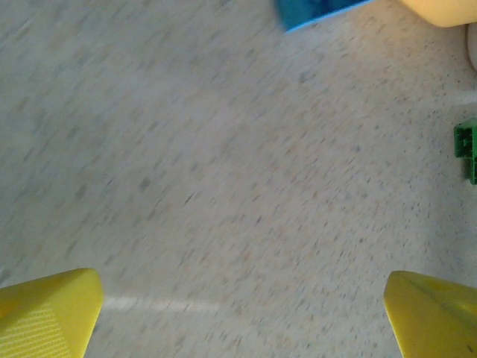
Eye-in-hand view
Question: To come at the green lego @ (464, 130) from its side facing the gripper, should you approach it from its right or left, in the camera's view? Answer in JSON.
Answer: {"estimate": "left"}

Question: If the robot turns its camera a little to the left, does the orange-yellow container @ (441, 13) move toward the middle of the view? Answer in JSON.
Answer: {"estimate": "no"}

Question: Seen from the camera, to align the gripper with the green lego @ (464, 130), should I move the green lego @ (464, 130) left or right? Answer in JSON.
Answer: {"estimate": "left"}

